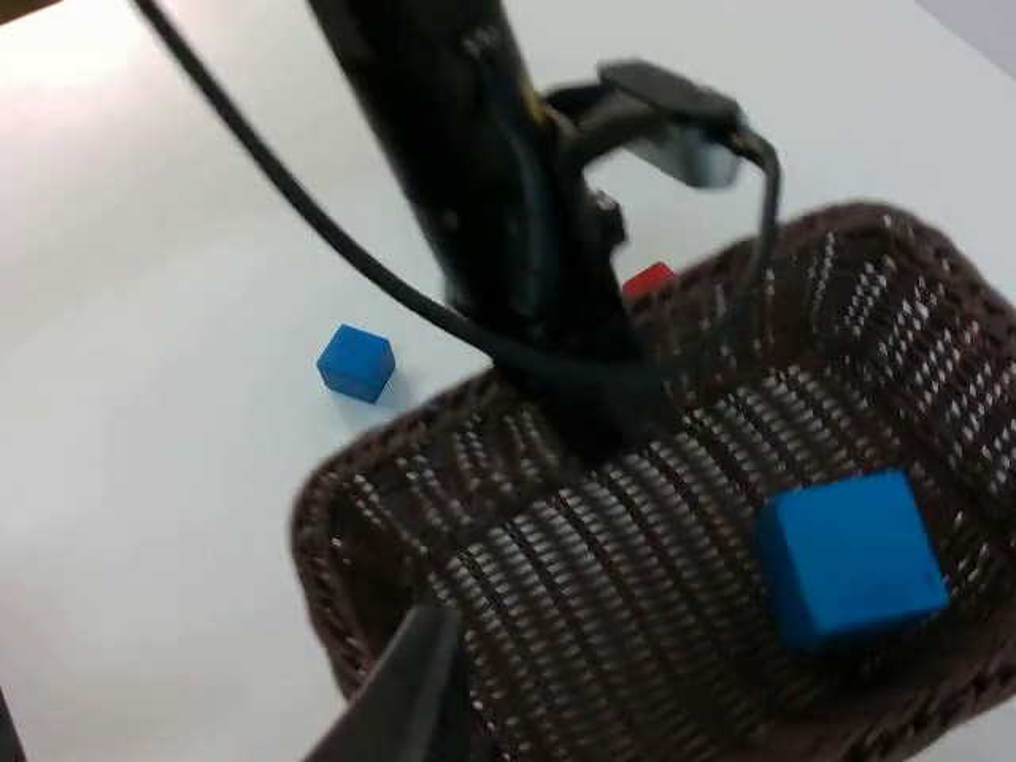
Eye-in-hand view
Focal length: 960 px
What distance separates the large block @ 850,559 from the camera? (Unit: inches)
16.2 inches.
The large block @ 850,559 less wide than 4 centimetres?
No.
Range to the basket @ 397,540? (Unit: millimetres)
448 millimetres.
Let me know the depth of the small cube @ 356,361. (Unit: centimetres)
51.3 centimetres.
